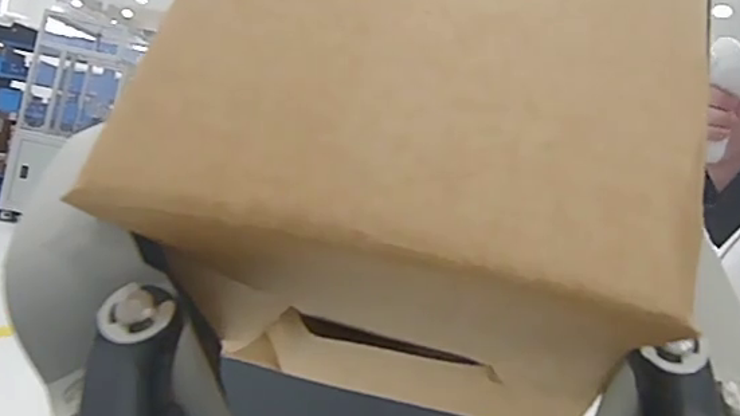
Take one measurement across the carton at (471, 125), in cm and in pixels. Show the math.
Physical size ≈ 8.2 cm
Opposite edges: (152, 46), (702, 183)
Size in pixels = √((702 - 152)² + (183 - 46)²) = 567 px
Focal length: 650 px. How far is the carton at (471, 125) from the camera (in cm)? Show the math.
Depth = focal length · physical size / size in pixels = 650 · 8.2 / 567 = 9.4 cm
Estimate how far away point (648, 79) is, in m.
0.095
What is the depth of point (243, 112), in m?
0.090
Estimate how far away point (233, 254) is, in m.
0.092
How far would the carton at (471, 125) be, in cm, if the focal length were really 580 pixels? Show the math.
Depth = focal length · physical size / size in pixels = 580 · 8.2 / 567 = 8.4 cm
